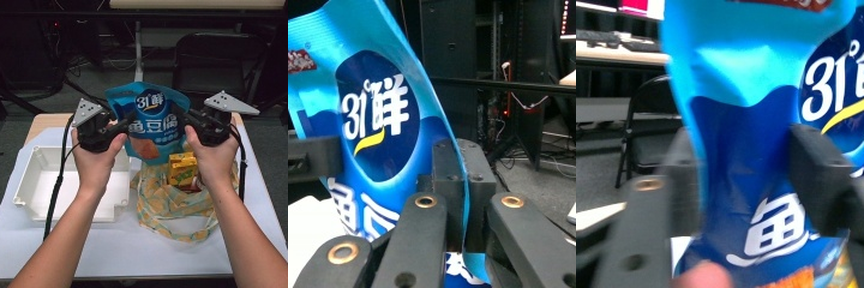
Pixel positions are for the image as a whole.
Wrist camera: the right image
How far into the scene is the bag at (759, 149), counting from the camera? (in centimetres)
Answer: 9.4 cm
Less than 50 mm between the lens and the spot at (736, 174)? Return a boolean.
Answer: False
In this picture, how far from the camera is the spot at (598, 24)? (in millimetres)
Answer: 1708 mm
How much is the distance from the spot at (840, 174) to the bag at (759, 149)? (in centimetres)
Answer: 3.0 cm
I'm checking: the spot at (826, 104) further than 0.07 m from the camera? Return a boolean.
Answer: True
